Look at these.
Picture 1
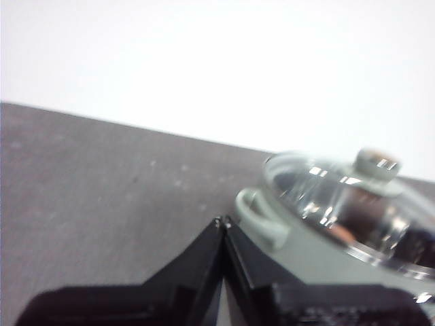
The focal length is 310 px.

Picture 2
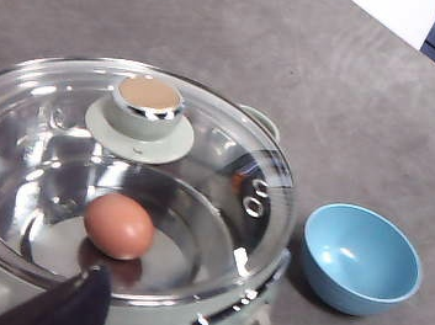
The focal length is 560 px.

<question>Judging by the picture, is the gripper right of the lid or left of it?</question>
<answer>right</answer>
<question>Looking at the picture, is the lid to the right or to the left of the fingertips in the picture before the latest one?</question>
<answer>right</answer>
